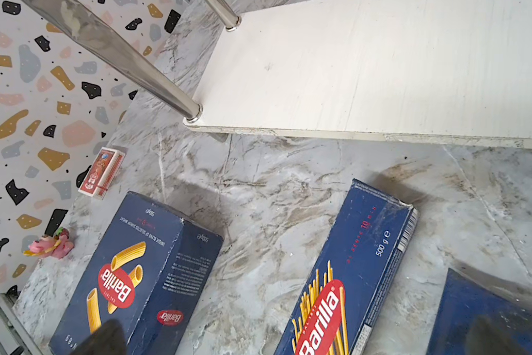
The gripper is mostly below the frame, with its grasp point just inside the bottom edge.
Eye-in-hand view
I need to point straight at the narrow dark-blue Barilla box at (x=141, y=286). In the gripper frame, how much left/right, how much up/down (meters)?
Left 0.180 m and down 0.229 m
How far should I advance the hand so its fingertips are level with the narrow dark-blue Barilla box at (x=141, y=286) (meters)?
0.220 m
